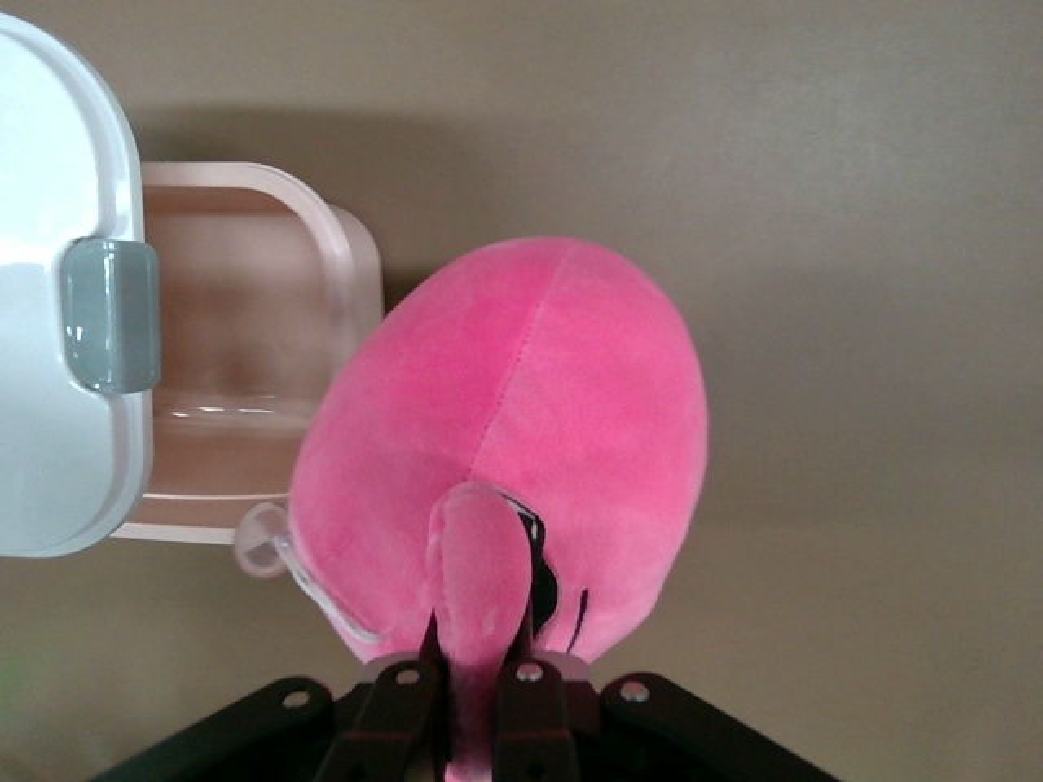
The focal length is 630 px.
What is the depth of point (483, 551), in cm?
13.9
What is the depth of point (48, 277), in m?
0.276
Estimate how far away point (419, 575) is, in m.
0.159
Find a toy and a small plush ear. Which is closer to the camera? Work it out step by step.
Toy: pixel (501, 460), depth ≈ 17.8 cm
Small plush ear: pixel (479, 561), depth ≈ 13.7 cm
Comparison: 13.7 < 17.8
Closer: small plush ear
